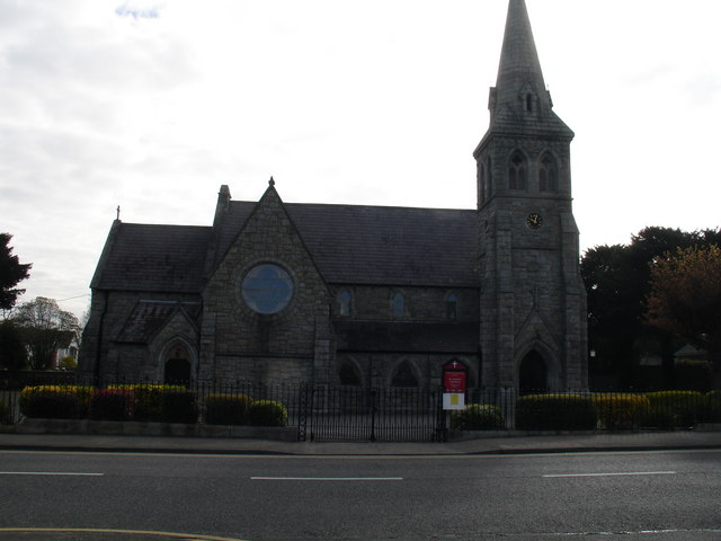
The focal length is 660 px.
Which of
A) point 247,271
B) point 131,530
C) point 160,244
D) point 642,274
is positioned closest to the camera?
point 131,530

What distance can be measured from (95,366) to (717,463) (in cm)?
2988

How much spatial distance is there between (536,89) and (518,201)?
632cm

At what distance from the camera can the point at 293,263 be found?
3028cm

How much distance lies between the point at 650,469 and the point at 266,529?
27.4 ft

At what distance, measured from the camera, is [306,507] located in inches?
372

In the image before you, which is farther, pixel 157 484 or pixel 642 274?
pixel 642 274

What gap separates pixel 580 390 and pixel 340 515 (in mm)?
24580

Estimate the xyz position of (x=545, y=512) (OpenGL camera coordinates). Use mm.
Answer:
(2597, -3386, -9297)

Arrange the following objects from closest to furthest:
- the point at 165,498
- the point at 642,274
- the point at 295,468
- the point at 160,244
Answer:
the point at 165,498 < the point at 295,468 < the point at 160,244 < the point at 642,274

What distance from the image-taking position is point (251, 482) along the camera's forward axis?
448 inches

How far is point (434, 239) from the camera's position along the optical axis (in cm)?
3956

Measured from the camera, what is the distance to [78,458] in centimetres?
1420

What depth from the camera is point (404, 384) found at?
112ft

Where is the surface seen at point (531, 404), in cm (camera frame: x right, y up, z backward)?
(504, -395, -1961)

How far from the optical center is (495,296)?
109ft

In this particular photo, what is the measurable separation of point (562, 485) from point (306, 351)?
62.6ft

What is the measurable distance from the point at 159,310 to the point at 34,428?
15955 mm

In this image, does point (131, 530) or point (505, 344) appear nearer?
point (131, 530)

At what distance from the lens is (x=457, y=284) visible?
36.9m

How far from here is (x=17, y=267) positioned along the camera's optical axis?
180ft

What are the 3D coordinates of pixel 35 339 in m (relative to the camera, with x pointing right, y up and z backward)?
(-32.33, -6.89, -66.00)

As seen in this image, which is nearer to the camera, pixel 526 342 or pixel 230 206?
pixel 526 342
